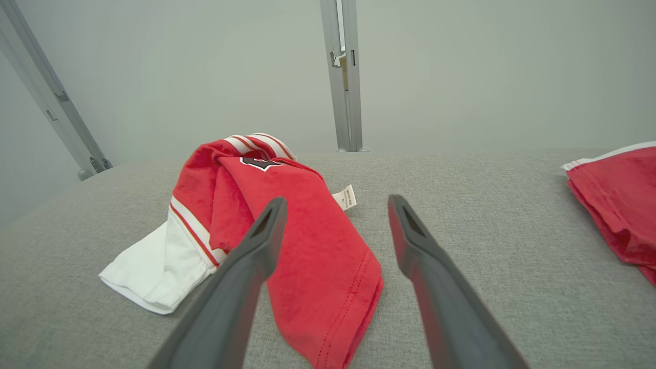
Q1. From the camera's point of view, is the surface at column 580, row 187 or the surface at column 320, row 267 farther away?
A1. The surface at column 580, row 187

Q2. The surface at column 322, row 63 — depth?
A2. Approx. 65.4 centimetres

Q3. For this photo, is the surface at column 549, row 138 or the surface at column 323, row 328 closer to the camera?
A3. The surface at column 323, row 328

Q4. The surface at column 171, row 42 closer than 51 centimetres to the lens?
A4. Nope

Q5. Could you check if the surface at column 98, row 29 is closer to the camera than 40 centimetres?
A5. Nope

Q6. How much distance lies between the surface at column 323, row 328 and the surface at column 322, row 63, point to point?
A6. Approx. 63.0 centimetres

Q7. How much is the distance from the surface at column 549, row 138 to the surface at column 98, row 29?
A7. Approx. 130.2 centimetres

